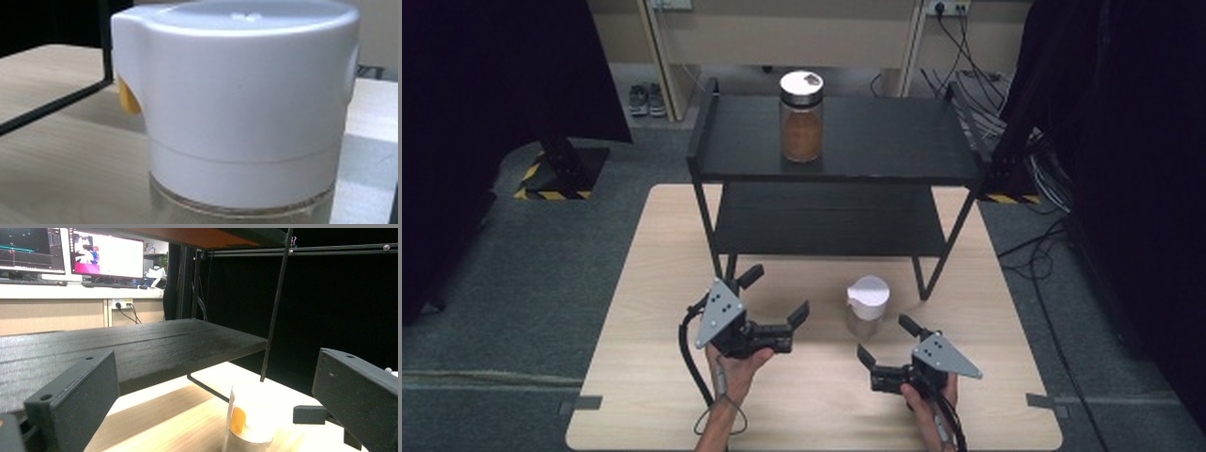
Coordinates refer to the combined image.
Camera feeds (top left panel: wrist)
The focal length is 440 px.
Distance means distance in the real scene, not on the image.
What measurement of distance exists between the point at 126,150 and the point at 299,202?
9.04 inches

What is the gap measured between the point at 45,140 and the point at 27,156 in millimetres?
30

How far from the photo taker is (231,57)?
4.36 inches

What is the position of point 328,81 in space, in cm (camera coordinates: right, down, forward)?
(3.1, -0.7, 11.8)

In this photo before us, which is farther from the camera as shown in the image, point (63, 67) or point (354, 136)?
point (63, 67)

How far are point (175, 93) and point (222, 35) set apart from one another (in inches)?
0.79

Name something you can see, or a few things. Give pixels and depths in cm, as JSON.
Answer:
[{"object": "shaker", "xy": [239, 188], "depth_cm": 12.5}]

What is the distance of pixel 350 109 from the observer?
43.2cm

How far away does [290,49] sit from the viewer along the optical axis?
11.1 centimetres

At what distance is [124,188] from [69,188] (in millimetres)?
38

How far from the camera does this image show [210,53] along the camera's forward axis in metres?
0.111

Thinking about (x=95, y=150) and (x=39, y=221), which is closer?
(x=39, y=221)

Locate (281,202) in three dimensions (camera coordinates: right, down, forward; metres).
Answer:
(0.023, 0.026, 0.130)

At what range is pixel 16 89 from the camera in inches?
19.00

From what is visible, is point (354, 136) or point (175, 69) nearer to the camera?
point (175, 69)

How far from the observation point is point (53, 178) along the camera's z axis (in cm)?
30.0

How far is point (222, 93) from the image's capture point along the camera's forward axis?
4.50 inches

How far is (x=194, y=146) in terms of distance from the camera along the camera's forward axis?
0.400 feet
